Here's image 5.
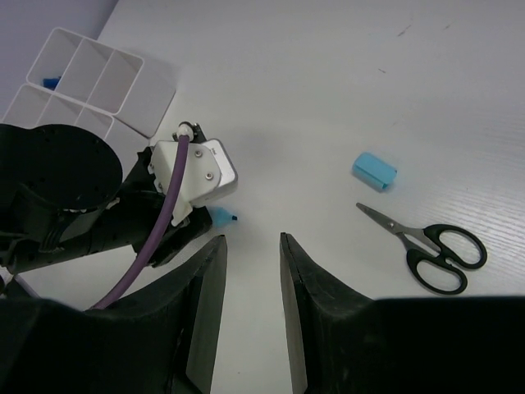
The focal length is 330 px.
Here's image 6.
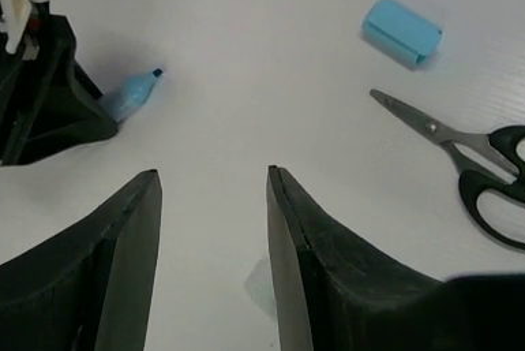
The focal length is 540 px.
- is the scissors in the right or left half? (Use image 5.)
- right
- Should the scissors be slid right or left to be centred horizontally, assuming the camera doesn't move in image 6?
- left
